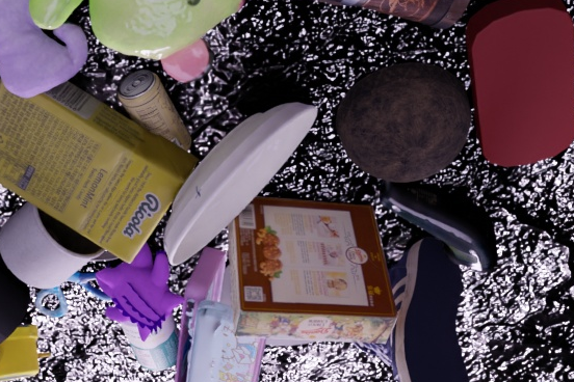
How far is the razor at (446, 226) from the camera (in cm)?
94.3
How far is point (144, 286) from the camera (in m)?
0.919
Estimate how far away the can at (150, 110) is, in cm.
83.1
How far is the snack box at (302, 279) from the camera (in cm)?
90.2
